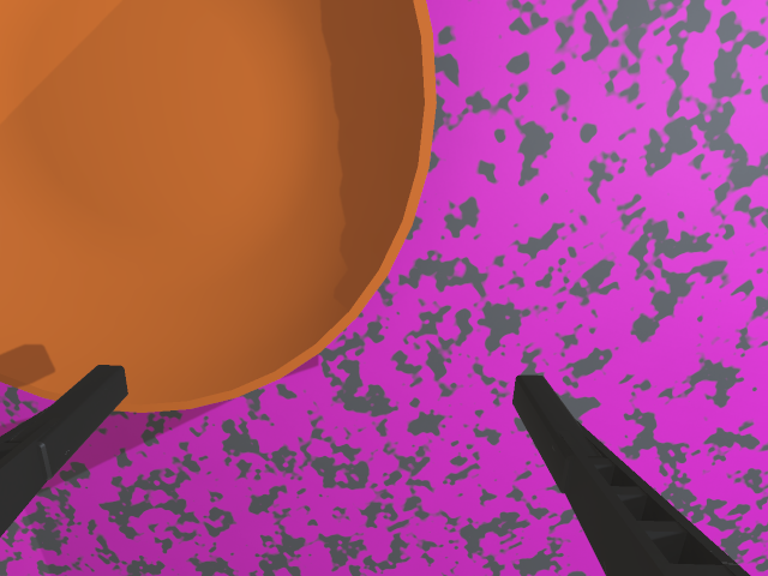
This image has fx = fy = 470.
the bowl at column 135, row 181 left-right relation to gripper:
left
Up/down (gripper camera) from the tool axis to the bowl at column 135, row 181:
up
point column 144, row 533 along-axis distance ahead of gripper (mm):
67
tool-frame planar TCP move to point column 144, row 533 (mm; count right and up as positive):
(-90, -117)
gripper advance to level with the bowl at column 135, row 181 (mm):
62
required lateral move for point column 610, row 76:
right
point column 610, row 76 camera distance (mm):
150
